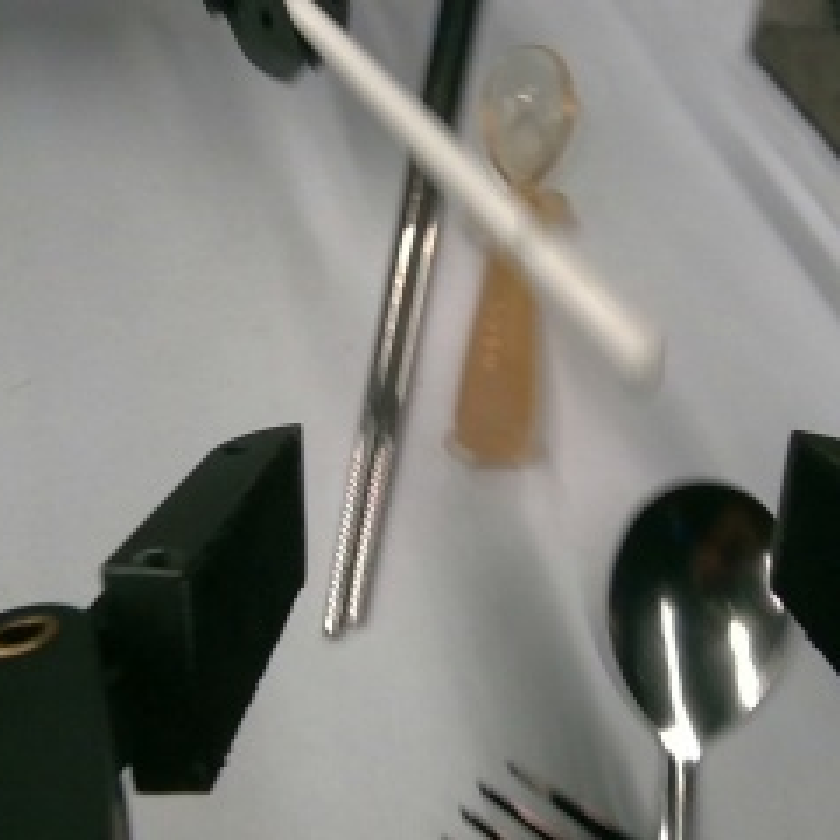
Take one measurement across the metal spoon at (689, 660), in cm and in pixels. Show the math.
Physical size: about 3.2 cm
Edge pixels: (619, 671), (782, 647)
Apparent size = sqrt((782 - 619)^2 + (671 - 647)^2) = 165 px
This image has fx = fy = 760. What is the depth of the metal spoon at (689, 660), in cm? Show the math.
Distance = focal length * physical size / apparent size = 760 * 3.2 / 165 = 14.7 cm
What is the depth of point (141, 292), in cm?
21.1
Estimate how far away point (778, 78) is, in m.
0.227
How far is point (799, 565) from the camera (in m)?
0.094
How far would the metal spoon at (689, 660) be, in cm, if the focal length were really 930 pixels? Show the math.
Distance = focal length * physical size / apparent size = 930 * 3.2 / 165 = 18.0 cm
